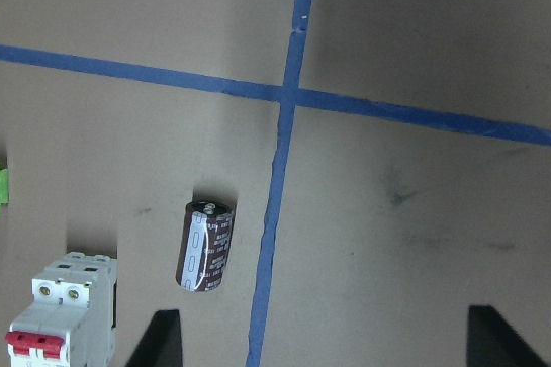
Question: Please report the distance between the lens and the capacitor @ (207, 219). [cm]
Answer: 28.1 cm.

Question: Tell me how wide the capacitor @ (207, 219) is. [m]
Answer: 0.029 m.

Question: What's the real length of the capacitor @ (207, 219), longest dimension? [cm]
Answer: 5.5 cm.

